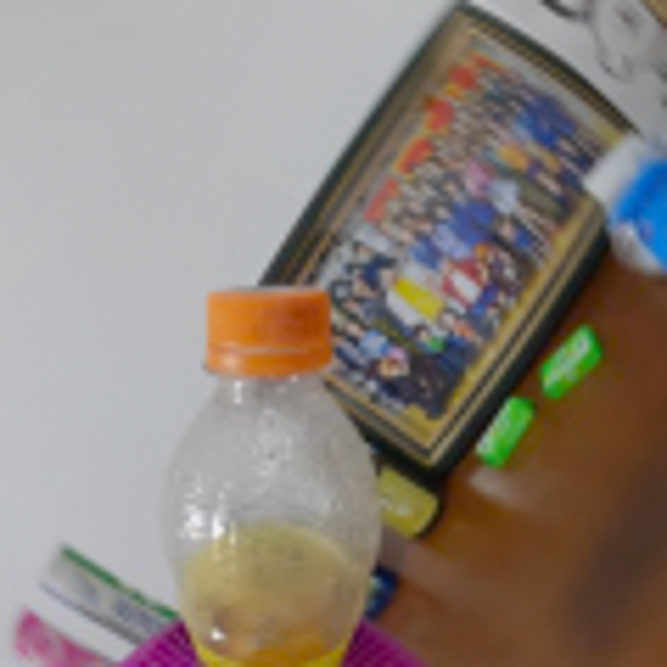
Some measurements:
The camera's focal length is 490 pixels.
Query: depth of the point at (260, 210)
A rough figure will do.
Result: 27 in.
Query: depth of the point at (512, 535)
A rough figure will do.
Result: 17 in.
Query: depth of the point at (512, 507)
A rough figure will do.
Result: 19 in.
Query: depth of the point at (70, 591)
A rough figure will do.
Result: 18 in.
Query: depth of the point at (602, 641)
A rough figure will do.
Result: 10 in.
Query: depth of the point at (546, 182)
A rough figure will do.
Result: 23 in.
